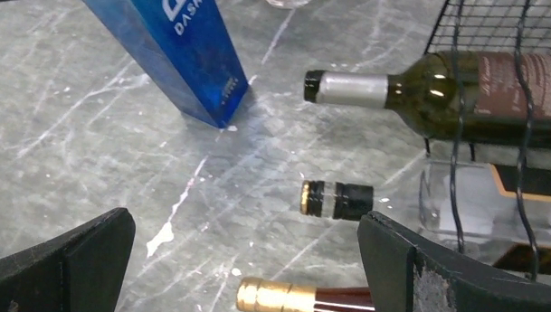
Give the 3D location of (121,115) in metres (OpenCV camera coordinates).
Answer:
(-0.168, -0.044, 0.423)

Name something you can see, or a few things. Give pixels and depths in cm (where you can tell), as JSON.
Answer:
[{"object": "clear bottle", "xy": [336, 199]}, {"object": "green wine bottle", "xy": [453, 93], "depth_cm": 31.0}, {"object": "red-brown bottle", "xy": [294, 301], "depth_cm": 29.6}]

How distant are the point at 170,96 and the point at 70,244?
0.278m

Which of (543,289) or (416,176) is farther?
(416,176)

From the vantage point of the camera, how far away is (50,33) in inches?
18.52

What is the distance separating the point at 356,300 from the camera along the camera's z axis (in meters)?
0.290

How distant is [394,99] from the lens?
32.7 centimetres

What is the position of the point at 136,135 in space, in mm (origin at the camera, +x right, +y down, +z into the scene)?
(-149, -22, 414)

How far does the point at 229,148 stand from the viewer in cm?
39.6

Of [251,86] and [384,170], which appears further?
[251,86]

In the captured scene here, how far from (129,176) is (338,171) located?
21.2cm

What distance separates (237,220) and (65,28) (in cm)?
32.2

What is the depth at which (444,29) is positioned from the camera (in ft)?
1.325

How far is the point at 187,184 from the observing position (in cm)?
38.9

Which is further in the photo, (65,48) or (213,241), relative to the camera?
(65,48)

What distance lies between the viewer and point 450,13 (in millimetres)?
409

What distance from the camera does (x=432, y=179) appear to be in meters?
0.284

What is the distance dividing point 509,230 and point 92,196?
371mm
